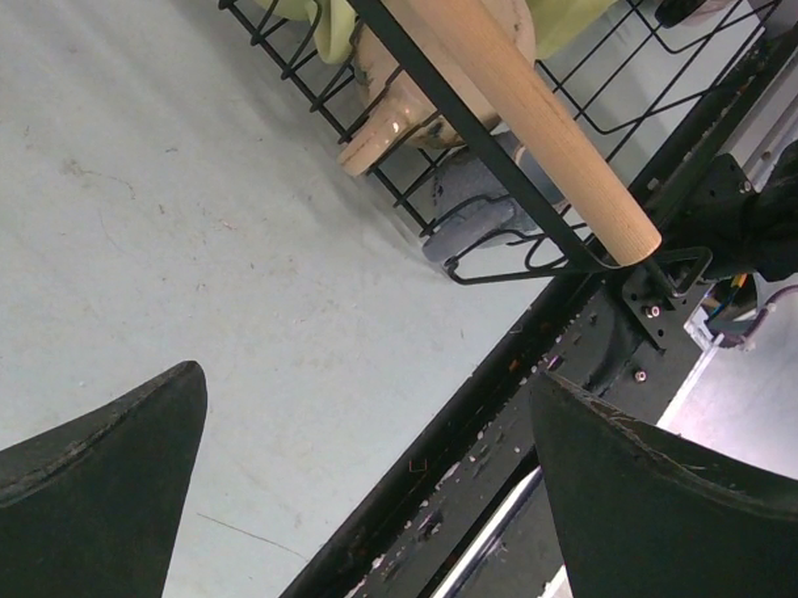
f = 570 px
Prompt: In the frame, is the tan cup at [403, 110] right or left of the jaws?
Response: right

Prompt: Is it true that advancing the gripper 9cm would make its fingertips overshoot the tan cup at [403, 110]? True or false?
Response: false

